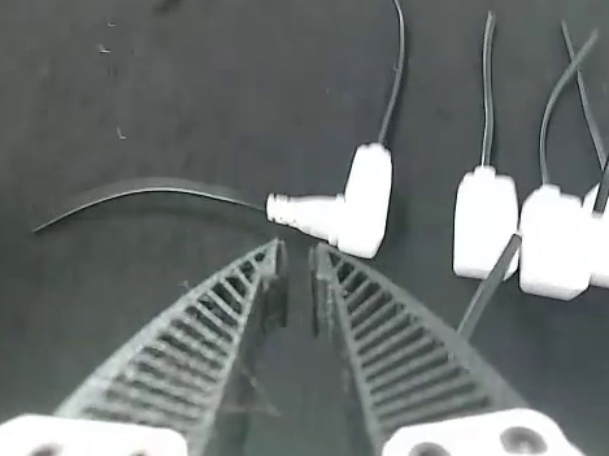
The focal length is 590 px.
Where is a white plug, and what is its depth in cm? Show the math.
Position in the image: (487, 196)
Endpoints: (483, 278), (488, 167)
Span in pixels = sqrt((488 - 483)^2 + (278 - 167)^2) = 111 px
Physical span: about 6.2 cm
Depth = focal length * physical span / span in pixels = 590 * 6.2 / 111 = 33.0 cm
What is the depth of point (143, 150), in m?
0.322
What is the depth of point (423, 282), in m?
0.303
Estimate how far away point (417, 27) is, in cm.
37.1
